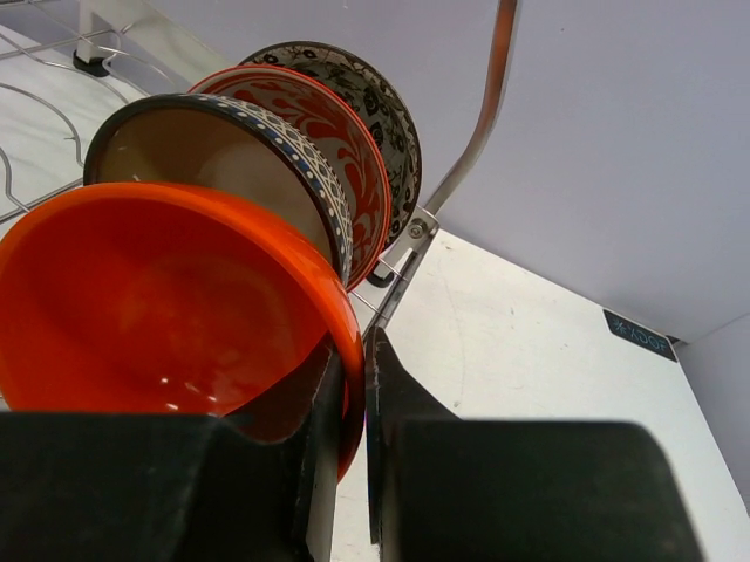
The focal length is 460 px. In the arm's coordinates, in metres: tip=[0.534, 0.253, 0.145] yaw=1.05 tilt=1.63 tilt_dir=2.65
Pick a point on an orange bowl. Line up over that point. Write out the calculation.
Orange bowl: at (155, 297)
Going straight down, the gripper lands at: (252, 468)
Gap right in the image ≈ -0.065 m
Gap up in the image ≈ 0.023 m
Image right, in the arm's axes = (cos(yaw), sin(yaw)) = (cos(1.05), sin(1.05)) = (0.498, 0.867)
Image up, in the arm's axes = (-sin(yaw), cos(yaw)) = (-0.867, 0.498)
Move = gap right · image right + gap up · image up = -0.065 · (0.498, 0.867) + 0.023 · (-0.867, 0.498) = (-0.052, -0.045) m
Goal = tip + move = (0.534, 0.253) + (-0.052, -0.045) = (0.482, 0.208) m
Length of the move = √((-0.052)² + (-0.045)²) = 0.069 m
Lined up to begin with (within 0.02 m)? 0.069 ≥ 0.02, so no
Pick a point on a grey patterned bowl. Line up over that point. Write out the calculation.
Grey patterned bowl: at (332, 64)
Going straight down, the gripper lands at: (252, 468)
Gap right in the image ≈ -0.029 m, after correcting for the viewing angle (in raw pixels, the point is right of the landing spot)
Gap up in the image ≈ 0.132 m
Image right, in the arm's axes = (cos(yaw), sin(yaw)) = (cos(1.05), sin(1.05)) = (0.498, 0.867)
Image up, in the arm's axes = (-sin(yaw), cos(yaw)) = (-0.867, 0.498)
Move = gap right · image right + gap up · image up = -0.029 · (0.498, 0.867) + 0.132 · (-0.867, 0.498) = (-0.129, 0.041) m
Goal = tip + move = (0.534, 0.253) + (-0.129, 0.041) = (0.405, 0.294) m
Length of the move = √((-0.129)² + 0.041²) = 0.135 m
Lined up to begin with (within 0.02 m)? 0.135 ≥ 0.02, so no
